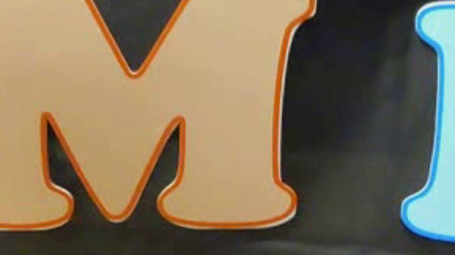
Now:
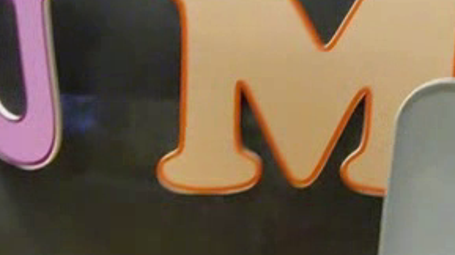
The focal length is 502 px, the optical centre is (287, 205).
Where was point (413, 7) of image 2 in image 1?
[232, 26]
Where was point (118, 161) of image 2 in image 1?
out of view
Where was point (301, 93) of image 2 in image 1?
[109, 124]
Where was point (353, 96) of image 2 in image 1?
[165, 126]
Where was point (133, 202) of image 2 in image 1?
out of view
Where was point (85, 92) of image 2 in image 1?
out of view
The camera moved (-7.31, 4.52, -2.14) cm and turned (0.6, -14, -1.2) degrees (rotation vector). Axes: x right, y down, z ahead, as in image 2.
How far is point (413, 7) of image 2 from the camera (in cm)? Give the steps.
In image 1: (232, 26)
Lens distortion: too large to triangulate
Depth by eye ≈ 48.2 cm
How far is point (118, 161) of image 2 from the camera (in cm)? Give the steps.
In image 1: out of view, so can't triangulate
Depth by eye ≈ 58.2 cm
